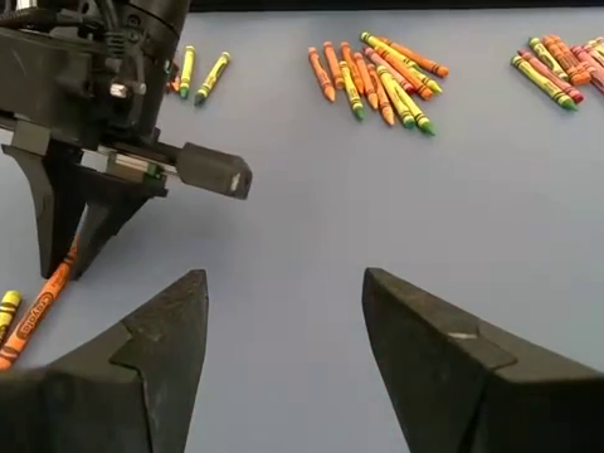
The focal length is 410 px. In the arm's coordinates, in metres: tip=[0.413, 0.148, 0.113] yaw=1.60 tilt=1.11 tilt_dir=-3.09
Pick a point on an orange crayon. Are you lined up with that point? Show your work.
Orange crayon: pixel (330, 54)
Spot straight below the gripper: (276, 429)
Offset right in the image ≈ 0.069 m
Offset up in the image ≈ 0.347 m
Image right, in the arm's axes = (cos(yaw), sin(yaw)) = (cos(1.60), sin(1.60)) = (-0.029, 1.000)
Image up, in the arm's axes = (-sin(yaw), cos(yaw)) = (-1.000, -0.029)
Move = offset right × image right + offset up × image up = 0.069 × (-0.029, 1.000) + 0.347 × (-1.000, -0.029) = (-0.349, 0.059) m
Target = tip + move = (0.413, 0.148) + (-0.349, 0.059) = (0.064, 0.207) m
Distance to move = √((-0.349)² + 0.059²) = 0.354 m
Lined up (within 0.02 m)? 0.354 ≥ 0.02, so no
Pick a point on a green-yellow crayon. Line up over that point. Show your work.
Green-yellow crayon: pixel (548, 87)
Spot straight below the gripper: (276, 429)
Offset right in the image ≈ 0.265 m
Offset up in the image ≈ 0.290 m
Image right, in the arm's axes = (cos(yaw), sin(yaw)) = (cos(1.60), sin(1.60)) = (-0.029, 1.000)
Image up, in the arm's axes = (-sin(yaw), cos(yaw)) = (-1.000, -0.029)
Move = offset right × image right + offset up × image up = 0.265 × (-0.029, 1.000) + 0.290 × (-1.000, -0.029) = (-0.298, 0.257) m
Target = tip + move = (0.413, 0.148) + (-0.298, 0.257) = (0.115, 0.405) m
Distance to move = √((-0.298)² + 0.257²) = 0.394 m
Lined up before moving (within 0.02 m)? 0.394 ≥ 0.02, so no
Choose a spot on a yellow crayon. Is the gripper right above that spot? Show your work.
Yellow crayon: pixel (5, 312)
Spot straight below the gripper: (276, 429)
Offset right in the image ≈ -0.148 m
Offset up in the image ≈ 0.056 m
Image right, in the arm's axes = (cos(yaw), sin(yaw)) = (cos(1.60), sin(1.60)) = (-0.029, 1.000)
Image up, in the arm's axes = (-sin(yaw), cos(yaw)) = (-1.000, -0.029)
Move = offset right × image right + offset up × image up = -0.148 × (-0.029, 1.000) + 0.056 × (-1.000, -0.029) = (-0.052, -0.150) m
Target = tip + move = (0.413, 0.148) + (-0.052, -0.150) = (0.361, -0.002) m
Distance to move = √((-0.052)² + (-0.150)²) = 0.159 m
Lined up (within 0.02 m)? 0.159 ≥ 0.02, so no
